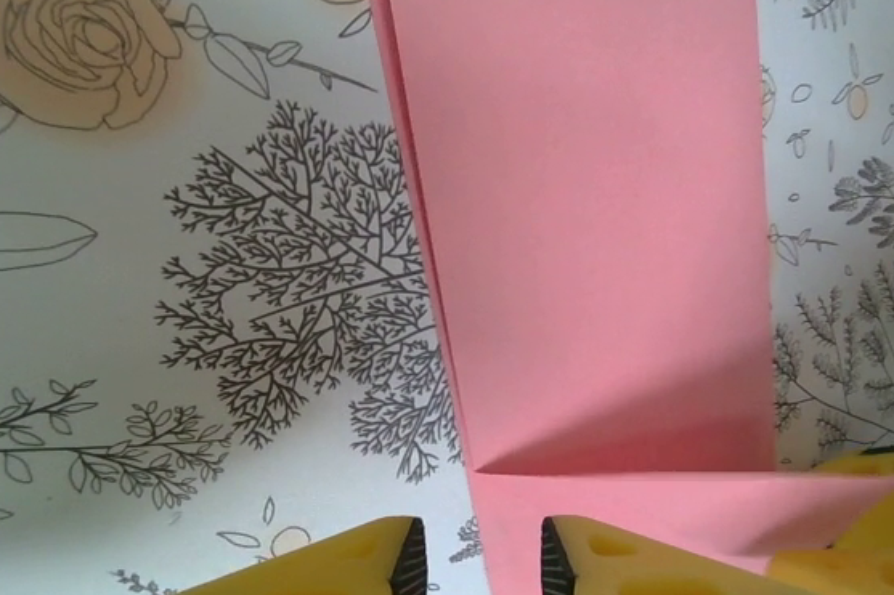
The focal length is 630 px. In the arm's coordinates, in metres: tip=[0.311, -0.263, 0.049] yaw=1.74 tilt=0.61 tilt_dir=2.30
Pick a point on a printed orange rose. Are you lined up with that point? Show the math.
Printed orange rose: at (61, 32)
Spot straight below the gripper: (393, 467)
Gap right in the picture ≈ -0.049 m
Gap up in the picture ≈ 0.075 m
Picture right, in the arm's axes = (cos(yaw), sin(yaw)) = (cos(1.74), sin(1.74)) = (-0.168, 0.986)
Picture up, in the arm's axes = (-sin(yaw), cos(yaw)) = (-0.986, -0.168)
Move = gap right × picture right + gap up × picture up = -0.049 × (-0.168, 0.986) + 0.075 × (-0.986, -0.168) = (-0.066, -0.061) m
Target = tip + move = (0.311, -0.263) + (-0.066, -0.061) = (0.245, -0.324) m
Length of the move = √((-0.066)² + (-0.061)²) = 0.090 m
Lined up (within 0.02 m)? 0.090 ≥ 0.02, so no
